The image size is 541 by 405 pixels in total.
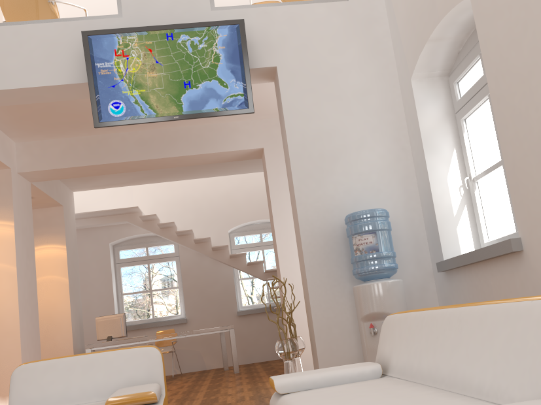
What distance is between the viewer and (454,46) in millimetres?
4743

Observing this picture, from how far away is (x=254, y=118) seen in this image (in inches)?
306

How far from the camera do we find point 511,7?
3319mm

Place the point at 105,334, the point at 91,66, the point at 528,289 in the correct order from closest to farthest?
the point at 528,289 < the point at 91,66 < the point at 105,334

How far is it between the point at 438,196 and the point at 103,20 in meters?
3.37

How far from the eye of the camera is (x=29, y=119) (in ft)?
22.6

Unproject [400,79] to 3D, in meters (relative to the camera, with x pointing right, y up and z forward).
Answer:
(1.20, 1.14, 5.35)

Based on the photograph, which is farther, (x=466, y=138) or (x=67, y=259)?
(x=67, y=259)

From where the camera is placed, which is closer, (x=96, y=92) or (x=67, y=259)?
(x=96, y=92)

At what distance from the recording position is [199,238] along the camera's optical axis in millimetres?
10286

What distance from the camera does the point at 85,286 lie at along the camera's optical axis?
36.4 feet

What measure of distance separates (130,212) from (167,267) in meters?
2.97

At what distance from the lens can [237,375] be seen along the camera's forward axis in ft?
28.0

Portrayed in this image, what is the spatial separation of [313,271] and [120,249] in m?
7.43

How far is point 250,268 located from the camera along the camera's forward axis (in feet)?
35.0

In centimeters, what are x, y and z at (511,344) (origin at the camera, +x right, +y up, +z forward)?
(71, -42, 168)

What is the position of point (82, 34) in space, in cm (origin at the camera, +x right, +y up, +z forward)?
(-159, 143, 502)

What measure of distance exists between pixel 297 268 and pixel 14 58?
401 cm

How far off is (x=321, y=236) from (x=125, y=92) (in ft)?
6.92

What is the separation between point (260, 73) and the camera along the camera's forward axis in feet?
18.0

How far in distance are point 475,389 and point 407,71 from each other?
149 inches

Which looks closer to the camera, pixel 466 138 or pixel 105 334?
pixel 466 138

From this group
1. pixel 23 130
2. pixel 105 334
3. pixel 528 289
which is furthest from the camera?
pixel 105 334
